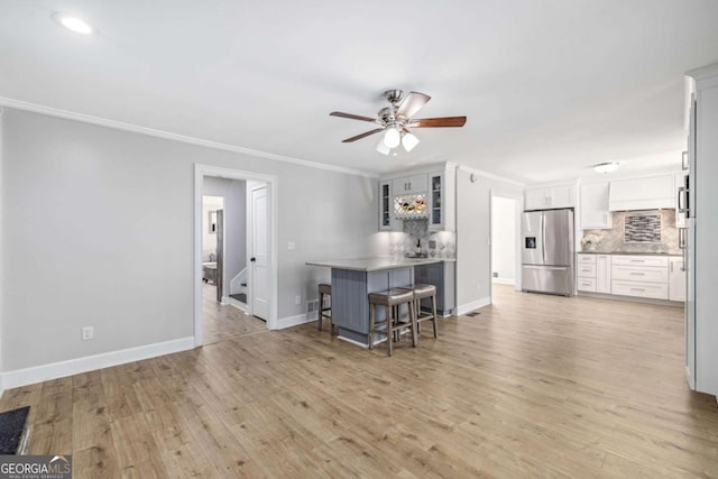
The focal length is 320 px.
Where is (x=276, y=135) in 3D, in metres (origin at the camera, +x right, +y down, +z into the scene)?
(-0.94, -1.19, 3.70)

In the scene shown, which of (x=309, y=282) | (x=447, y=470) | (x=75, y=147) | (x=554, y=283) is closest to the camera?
(x=447, y=470)

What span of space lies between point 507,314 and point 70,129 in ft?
19.9

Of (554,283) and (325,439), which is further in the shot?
(554,283)

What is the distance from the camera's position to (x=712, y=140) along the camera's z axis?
7.78 feet

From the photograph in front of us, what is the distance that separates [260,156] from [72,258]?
2.33 meters

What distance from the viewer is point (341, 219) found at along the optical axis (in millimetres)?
5441

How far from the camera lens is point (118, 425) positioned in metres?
2.25

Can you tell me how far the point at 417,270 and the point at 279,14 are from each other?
4.41 meters

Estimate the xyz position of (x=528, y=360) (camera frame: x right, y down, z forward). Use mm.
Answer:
(1767, 1260, 3361)

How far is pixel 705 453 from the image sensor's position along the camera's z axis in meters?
1.90

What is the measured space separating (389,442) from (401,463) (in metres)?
0.20

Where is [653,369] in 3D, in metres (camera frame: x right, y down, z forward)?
(2.83, 1.25, 3.10)

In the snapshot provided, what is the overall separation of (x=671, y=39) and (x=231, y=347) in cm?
461

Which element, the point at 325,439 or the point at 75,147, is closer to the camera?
the point at 325,439

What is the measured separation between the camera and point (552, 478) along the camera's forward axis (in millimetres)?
1718

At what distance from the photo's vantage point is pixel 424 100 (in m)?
2.31

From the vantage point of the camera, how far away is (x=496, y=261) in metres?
8.78

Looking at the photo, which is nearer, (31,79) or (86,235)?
(31,79)

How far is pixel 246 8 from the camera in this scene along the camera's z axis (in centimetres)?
166

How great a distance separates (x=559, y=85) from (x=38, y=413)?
4.65 m

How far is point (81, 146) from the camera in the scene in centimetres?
312

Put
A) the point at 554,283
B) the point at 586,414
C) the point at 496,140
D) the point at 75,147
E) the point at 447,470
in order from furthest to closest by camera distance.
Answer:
the point at 554,283 → the point at 496,140 → the point at 75,147 → the point at 586,414 → the point at 447,470
